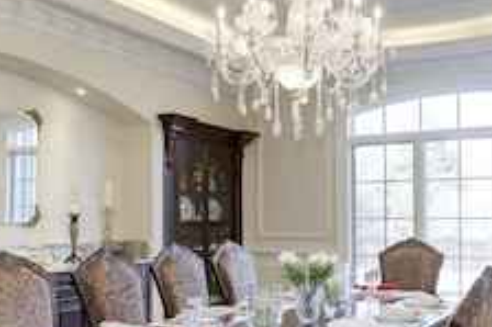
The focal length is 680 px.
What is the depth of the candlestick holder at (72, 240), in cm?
532.8
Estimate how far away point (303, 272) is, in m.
2.932
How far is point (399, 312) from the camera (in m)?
3.180
